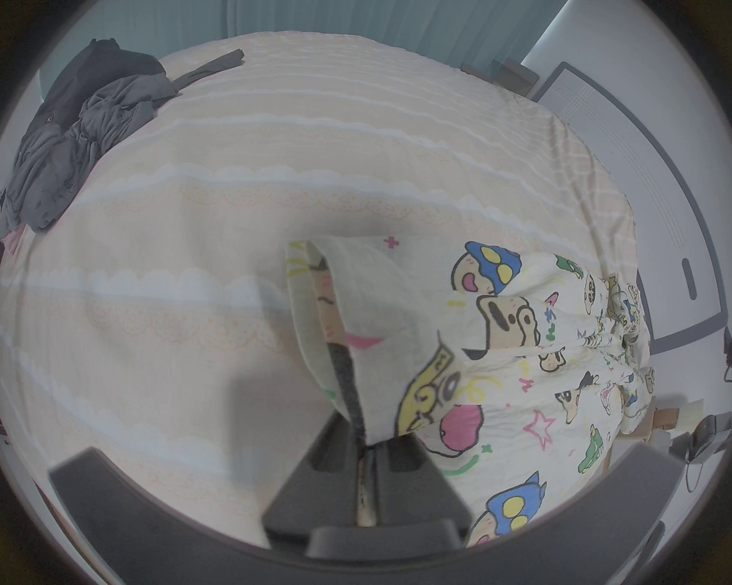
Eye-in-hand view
Depth estimate for the spot at pixel <468, 181>, please. (in millimetres)
Answer:
149 mm
In terms of depth, which comes first from the camera: the spot at pixel <489, 319> or the spot at pixel <319, 137>?
Answer:
the spot at pixel <489, 319>
Find the distance between the spot at pixel <541, 323> and the camera. (in millimetres)
Answer:
82 mm
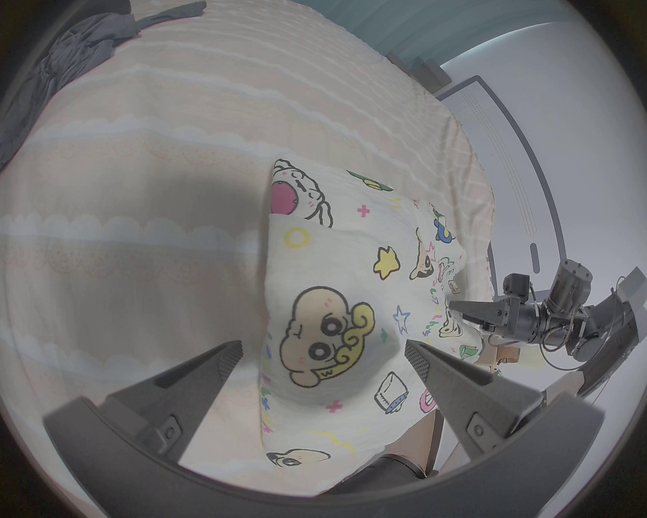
Depth estimate for the spot at pixel <279, 239>, please. (in millimetres)
Answer:
80 mm
In terms of depth, which comes first from the camera: the spot at pixel <280, 209> or the spot at pixel <264, 150>?
Answer:
the spot at pixel <280, 209>
Find the distance between the spot at pixel <360, 179> and the camera. (in millimetres)
Answer:
118 mm
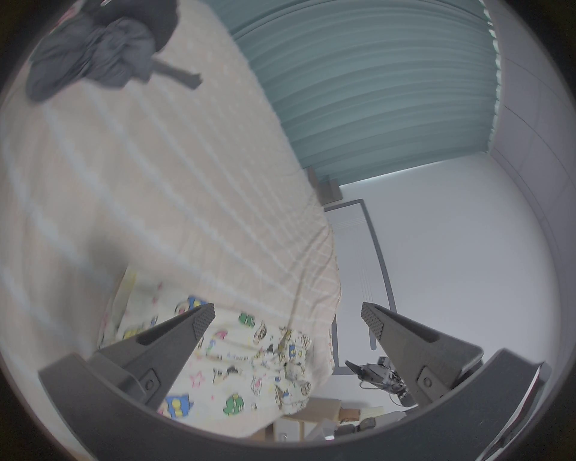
Depth estimate for the spot at pixel <244, 308>, please. (in millimetres)
Answer:
303 mm
In terms of depth, which comes first from the camera: the spot at pixel <194, 317> or the spot at pixel <342, 291>?
Answer:
the spot at pixel <194, 317>
Find the distance between the spot at pixel <242, 152> and the camera. (in millimetres)
Answer:
440 mm
